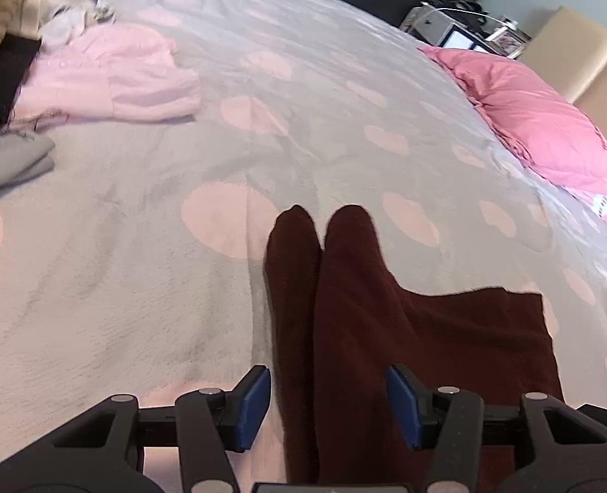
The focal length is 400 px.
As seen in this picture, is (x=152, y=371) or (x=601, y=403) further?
(x=601, y=403)

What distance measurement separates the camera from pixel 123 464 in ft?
0.20

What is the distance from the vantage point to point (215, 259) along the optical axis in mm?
229

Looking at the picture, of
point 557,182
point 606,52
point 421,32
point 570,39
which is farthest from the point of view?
point 421,32

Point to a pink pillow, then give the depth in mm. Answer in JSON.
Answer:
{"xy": [534, 118], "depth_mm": 795}

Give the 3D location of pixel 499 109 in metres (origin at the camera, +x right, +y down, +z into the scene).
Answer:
(0.478, -0.351, 0.872)

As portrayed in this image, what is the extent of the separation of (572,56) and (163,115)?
1.52 m

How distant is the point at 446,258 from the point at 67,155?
1.037ft

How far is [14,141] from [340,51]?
0.63 m

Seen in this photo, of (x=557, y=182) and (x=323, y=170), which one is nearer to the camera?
(x=323, y=170)

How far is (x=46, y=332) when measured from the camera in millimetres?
153

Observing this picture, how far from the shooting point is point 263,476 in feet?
0.51

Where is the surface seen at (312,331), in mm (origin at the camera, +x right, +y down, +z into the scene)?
(4, 40, 186)

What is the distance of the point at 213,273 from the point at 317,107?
288 millimetres

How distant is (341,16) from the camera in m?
0.98

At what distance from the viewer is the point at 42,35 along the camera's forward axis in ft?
0.83

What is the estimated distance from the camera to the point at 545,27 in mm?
1290

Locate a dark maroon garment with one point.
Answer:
[383,328]

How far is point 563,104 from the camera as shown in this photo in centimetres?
84.5
